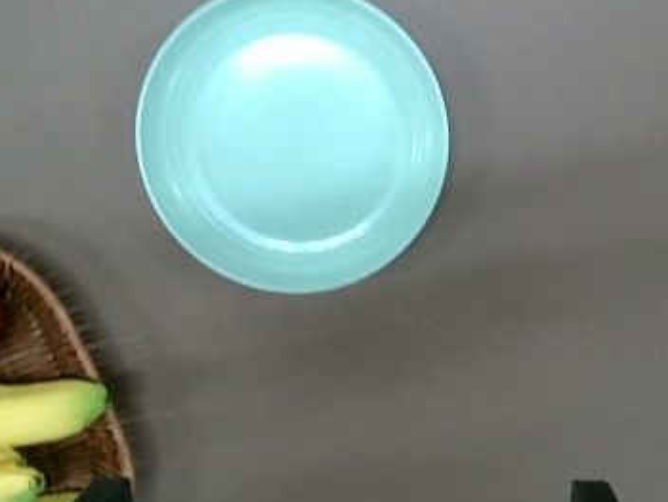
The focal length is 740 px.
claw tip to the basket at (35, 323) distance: 41.3 cm
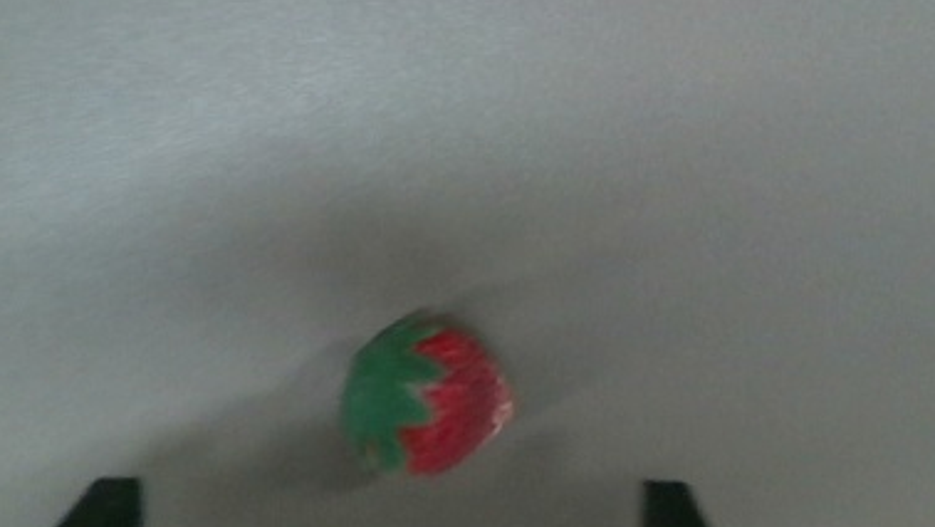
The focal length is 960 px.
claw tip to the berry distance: 2.9 cm
